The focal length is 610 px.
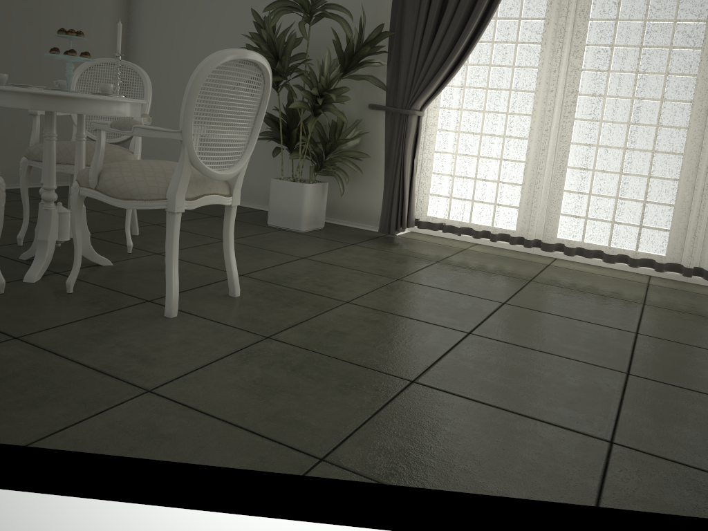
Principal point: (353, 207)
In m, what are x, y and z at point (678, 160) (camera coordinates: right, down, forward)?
(1.95, -0.29, 3.67)

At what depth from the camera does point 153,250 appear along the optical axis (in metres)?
3.43

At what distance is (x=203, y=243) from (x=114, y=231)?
0.59m

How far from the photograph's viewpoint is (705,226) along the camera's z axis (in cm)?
371

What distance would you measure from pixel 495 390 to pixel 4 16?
187 inches

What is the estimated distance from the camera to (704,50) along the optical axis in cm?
357

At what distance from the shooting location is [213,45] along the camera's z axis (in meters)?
5.39

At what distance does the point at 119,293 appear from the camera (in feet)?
8.60

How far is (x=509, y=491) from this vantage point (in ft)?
4.74

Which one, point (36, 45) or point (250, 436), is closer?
point (250, 436)

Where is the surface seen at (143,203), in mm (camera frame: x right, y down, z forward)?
(-813, -16, 2358)

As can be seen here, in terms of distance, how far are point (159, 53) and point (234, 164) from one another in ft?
11.8

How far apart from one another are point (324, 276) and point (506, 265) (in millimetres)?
1353

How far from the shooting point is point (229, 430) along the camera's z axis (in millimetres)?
1594

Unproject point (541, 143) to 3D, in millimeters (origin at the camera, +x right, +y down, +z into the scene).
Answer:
(1243, -428, 4058)

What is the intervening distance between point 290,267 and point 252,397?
1.58 metres

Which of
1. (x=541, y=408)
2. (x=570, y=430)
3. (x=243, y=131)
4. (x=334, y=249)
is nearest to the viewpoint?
(x=570, y=430)

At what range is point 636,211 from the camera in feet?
12.7

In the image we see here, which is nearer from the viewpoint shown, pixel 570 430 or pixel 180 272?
pixel 570 430

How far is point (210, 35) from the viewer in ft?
17.7

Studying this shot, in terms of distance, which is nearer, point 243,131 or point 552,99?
point 243,131

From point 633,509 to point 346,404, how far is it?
2.58 ft

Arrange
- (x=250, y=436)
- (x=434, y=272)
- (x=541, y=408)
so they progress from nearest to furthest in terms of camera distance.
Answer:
(x=250, y=436)
(x=541, y=408)
(x=434, y=272)
